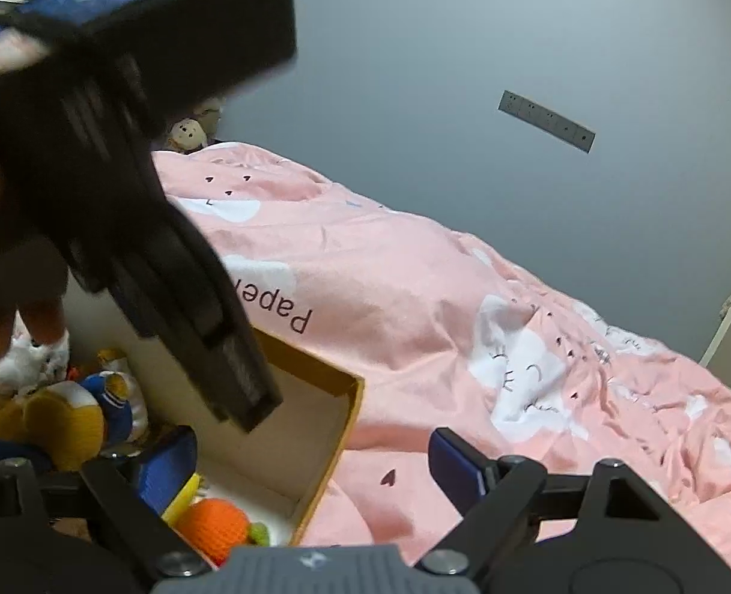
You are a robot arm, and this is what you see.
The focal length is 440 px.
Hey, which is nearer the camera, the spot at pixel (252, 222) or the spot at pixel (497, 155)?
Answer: Closer: the spot at pixel (252, 222)
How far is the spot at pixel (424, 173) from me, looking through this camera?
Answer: 185.3 centimetres or so.
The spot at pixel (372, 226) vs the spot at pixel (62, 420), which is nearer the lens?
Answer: It looks like the spot at pixel (62, 420) is nearer.
